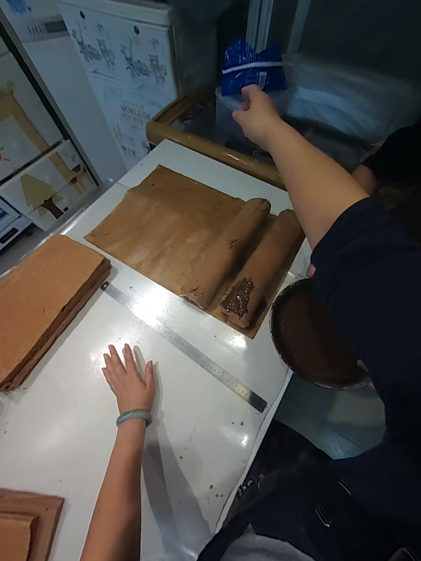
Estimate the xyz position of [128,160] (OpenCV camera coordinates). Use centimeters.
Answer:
(-61.1, -88.4, 156.7)

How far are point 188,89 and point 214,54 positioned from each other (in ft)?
0.778

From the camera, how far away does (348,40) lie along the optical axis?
892 mm

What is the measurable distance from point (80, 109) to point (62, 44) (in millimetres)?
302

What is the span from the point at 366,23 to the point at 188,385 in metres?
1.461

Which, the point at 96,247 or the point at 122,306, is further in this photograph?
the point at 96,247

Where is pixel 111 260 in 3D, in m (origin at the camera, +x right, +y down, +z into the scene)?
(-0.297, -0.057, 0.628)

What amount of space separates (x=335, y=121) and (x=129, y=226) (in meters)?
0.930

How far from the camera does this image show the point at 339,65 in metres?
0.958

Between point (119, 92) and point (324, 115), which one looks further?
point (119, 92)

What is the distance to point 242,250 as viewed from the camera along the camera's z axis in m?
0.600

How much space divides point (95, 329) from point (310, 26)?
1475 mm

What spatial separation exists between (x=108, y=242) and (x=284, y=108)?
820mm

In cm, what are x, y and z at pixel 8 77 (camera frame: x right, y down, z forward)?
(-121.2, -121.6, 128.9)

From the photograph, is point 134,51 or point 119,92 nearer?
point 134,51

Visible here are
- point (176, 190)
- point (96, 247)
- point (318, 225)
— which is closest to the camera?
point (318, 225)

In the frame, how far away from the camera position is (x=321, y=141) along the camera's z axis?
2.851 ft

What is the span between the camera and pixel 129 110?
1218 mm

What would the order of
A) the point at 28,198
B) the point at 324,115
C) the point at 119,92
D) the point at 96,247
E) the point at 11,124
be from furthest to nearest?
the point at 28,198, the point at 11,124, the point at 119,92, the point at 324,115, the point at 96,247

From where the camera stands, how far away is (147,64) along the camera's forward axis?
938 mm

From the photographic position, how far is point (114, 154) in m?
1.742

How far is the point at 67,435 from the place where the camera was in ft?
1.508

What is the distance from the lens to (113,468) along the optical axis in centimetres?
34.6
